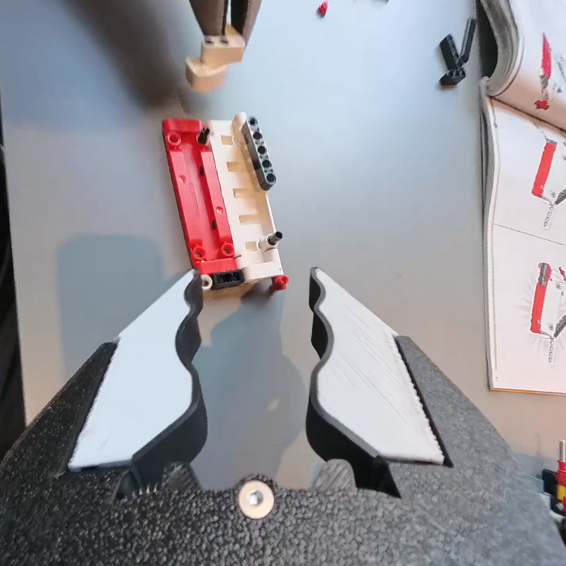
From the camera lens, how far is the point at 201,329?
164 millimetres

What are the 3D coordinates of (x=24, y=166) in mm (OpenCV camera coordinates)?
(-127, -56, 144)

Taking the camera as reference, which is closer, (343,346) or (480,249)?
(343,346)

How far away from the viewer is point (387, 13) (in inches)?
10.70

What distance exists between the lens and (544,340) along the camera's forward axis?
0.28 metres

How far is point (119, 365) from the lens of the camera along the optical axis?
0.08 metres

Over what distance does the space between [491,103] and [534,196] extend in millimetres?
90

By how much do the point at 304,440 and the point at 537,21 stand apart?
41.7 centimetres

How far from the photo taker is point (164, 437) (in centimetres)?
6.1

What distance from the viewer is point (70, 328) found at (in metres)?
0.14

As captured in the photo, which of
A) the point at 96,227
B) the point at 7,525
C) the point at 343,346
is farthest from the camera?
the point at 96,227

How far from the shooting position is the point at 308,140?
8.56 inches

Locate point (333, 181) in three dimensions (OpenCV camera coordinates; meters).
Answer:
(0.033, -0.068, 0.219)

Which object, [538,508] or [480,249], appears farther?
[480,249]

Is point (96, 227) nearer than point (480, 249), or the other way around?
point (96, 227)

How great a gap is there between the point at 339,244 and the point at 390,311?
5.9cm

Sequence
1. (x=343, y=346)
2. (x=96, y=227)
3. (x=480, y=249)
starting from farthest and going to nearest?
(x=480, y=249)
(x=96, y=227)
(x=343, y=346)

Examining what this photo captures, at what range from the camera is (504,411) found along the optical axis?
0.802 ft

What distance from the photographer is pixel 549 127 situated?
322 mm

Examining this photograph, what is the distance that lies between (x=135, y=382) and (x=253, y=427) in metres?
0.11

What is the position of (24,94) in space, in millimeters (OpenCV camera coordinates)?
(-130, -94, 150)

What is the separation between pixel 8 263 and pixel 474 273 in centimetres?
31.9

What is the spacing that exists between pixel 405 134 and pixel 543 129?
6.22 inches
